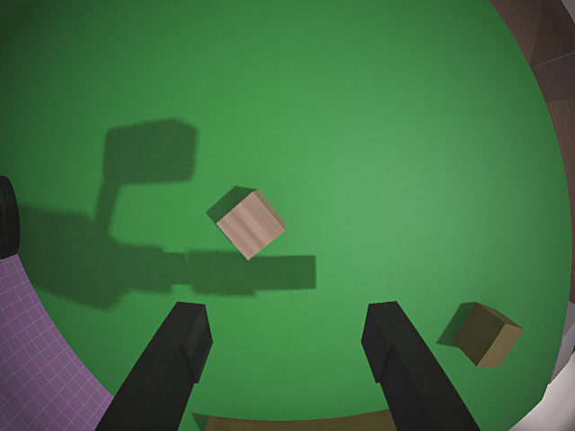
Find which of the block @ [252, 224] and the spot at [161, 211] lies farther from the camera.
The spot at [161, 211]

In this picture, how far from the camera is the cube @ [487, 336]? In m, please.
About 0.117m

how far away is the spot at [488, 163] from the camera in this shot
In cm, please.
About 12.8cm

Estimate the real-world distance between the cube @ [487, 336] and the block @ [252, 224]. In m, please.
About 0.180m

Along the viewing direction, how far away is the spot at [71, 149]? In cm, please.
About 12.7cm

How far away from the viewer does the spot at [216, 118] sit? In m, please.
About 0.126m

